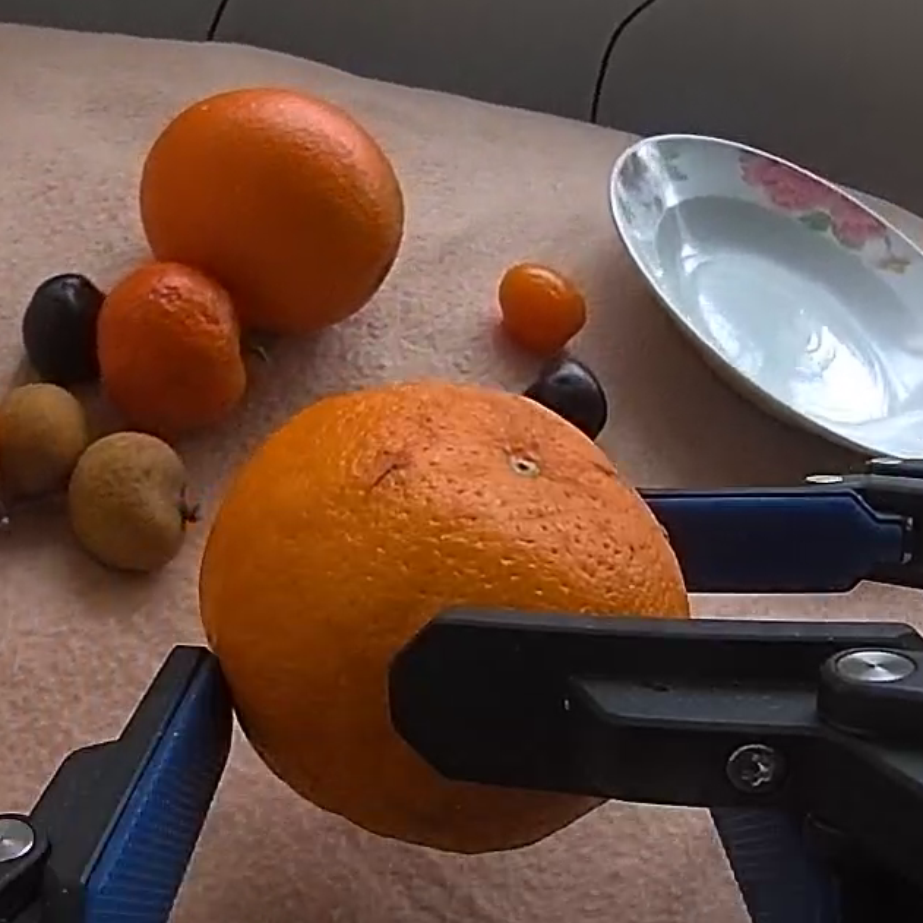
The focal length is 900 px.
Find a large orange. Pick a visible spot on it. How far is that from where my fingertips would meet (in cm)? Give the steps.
Where the fingertips would meet: pixel (457, 662), depth ~ 13.1 cm
Large orange: pixel (391, 506), depth ~ 10.5 cm
Forward = object depth - fingertip depth = 10.5 - 13.1 = -2.6 cm
Right of the fingertips ~ -0.8 cm
Down from the fingertips ~ -2.6 cm
Straight-line distance = sqrt(forward**2 + right**2 + down**2) = sqrt((-2.6)**2 + (-0.8)**2 + (-2.6)**2) = 3.8 cm
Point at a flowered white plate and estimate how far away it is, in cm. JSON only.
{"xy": [789, 283], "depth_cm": 35.1}
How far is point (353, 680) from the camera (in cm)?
9.8
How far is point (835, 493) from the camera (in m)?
0.147
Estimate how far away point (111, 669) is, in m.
0.166
